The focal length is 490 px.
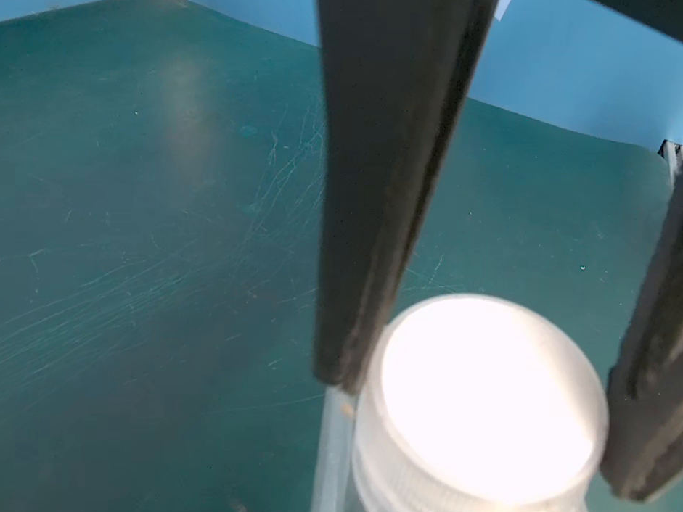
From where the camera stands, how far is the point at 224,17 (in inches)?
25.62

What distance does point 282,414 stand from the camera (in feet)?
0.83

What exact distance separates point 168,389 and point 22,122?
277 millimetres

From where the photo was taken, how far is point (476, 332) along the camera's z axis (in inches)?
3.42

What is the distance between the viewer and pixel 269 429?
24.8 cm

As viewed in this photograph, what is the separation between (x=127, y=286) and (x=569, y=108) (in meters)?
0.48

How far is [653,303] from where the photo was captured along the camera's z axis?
0.08 m

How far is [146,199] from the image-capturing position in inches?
14.83

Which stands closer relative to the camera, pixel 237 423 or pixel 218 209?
pixel 237 423

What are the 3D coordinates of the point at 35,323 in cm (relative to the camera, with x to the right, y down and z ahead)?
(-14.6, 3.2, 29.5)

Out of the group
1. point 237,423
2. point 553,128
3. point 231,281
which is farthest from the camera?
point 553,128

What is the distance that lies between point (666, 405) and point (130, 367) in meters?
0.26

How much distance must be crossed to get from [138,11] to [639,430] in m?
0.68

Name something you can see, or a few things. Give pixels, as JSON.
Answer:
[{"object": "white bottle cap", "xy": [483, 416]}]

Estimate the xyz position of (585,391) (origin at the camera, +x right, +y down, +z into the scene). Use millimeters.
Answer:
(43, 23, 78)

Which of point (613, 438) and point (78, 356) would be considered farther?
point (78, 356)

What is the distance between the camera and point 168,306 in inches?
12.01

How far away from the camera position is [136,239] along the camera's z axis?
346 mm
